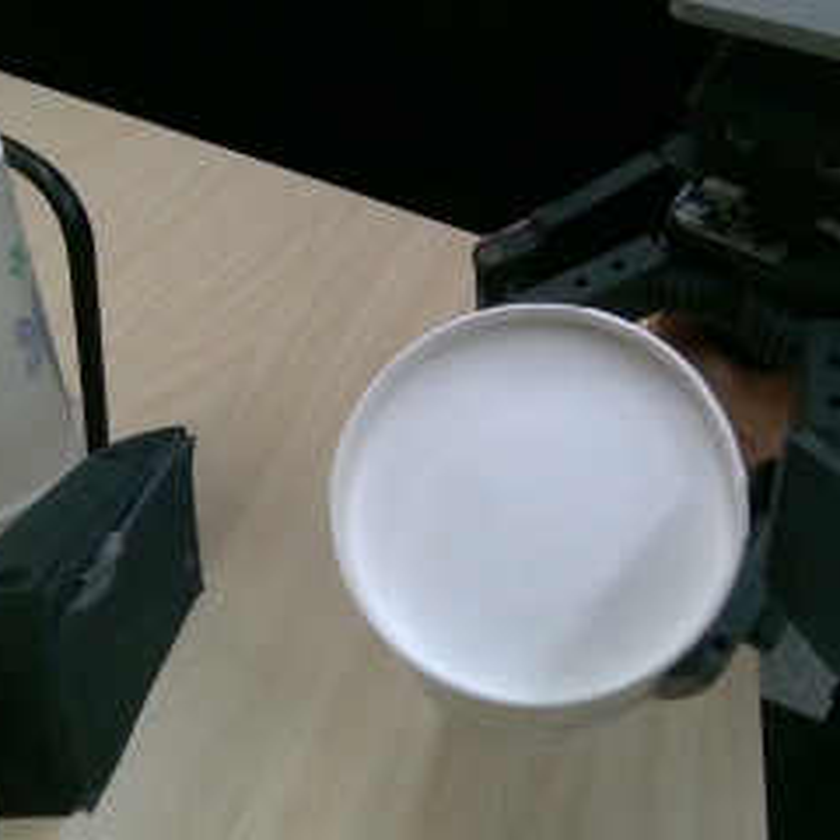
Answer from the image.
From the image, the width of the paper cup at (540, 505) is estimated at 5.2 cm.
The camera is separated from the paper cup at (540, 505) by 10.0 cm.
